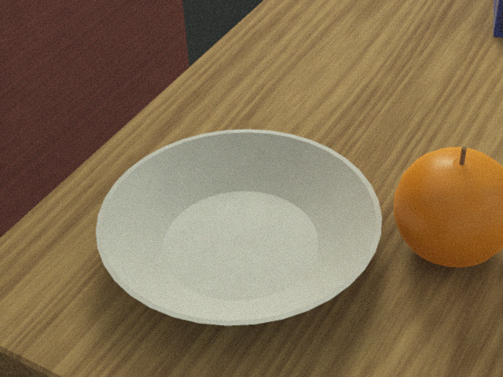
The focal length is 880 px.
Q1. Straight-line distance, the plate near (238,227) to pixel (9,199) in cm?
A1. ~62.1 cm

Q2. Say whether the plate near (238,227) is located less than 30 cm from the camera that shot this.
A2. No

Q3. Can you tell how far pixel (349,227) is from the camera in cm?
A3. ~47.9 cm

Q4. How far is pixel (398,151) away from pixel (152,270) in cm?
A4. ~17.9 cm

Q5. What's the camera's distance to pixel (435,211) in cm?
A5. ~43.8 cm

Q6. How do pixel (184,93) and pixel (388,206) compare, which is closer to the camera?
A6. Pixel (388,206)

